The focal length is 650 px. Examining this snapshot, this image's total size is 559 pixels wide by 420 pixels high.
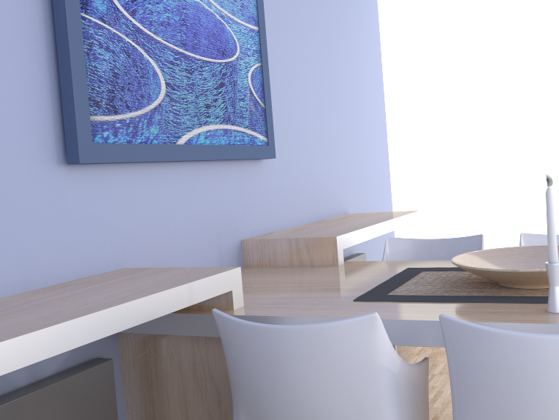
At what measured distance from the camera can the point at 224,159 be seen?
2696 mm

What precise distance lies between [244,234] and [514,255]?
1218 millimetres

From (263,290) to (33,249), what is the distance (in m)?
0.76

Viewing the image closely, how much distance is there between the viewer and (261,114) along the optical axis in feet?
9.74

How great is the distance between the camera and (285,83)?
3351mm

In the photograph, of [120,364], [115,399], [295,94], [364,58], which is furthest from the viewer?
[364,58]

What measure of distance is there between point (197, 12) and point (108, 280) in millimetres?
1171

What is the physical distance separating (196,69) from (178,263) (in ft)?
2.47

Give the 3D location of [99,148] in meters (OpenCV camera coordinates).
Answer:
(-0.56, -0.19, 2.04)

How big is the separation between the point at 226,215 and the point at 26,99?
109cm

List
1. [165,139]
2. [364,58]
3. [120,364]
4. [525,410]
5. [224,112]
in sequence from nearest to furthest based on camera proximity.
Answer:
[525,410] < [120,364] < [165,139] < [224,112] < [364,58]

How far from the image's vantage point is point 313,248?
8.97 ft

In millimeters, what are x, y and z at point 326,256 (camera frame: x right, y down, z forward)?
(199, 194, 2709)

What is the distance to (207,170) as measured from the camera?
269 centimetres

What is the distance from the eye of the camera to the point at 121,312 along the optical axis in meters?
1.53

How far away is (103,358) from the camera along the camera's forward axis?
2.05 m

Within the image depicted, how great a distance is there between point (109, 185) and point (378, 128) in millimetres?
2798

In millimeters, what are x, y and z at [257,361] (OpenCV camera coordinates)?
(-51, 356, 1540)

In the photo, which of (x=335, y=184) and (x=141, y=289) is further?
(x=335, y=184)

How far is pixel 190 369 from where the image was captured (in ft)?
6.75

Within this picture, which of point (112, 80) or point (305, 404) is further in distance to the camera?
point (112, 80)

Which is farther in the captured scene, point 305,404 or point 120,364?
point 120,364

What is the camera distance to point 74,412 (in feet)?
6.23
